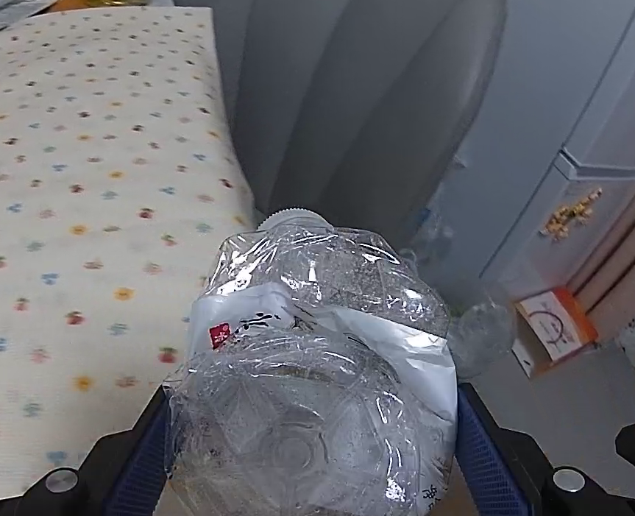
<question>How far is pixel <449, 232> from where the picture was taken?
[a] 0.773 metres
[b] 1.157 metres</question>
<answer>b</answer>
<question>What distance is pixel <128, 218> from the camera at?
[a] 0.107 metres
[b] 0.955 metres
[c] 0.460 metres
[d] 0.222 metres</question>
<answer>d</answer>
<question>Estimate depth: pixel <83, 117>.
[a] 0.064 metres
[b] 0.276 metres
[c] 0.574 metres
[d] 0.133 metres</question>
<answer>b</answer>
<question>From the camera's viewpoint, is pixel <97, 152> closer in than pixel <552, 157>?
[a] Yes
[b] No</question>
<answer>a</answer>
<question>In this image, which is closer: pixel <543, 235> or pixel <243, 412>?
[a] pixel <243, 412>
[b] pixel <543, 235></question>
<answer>a</answer>
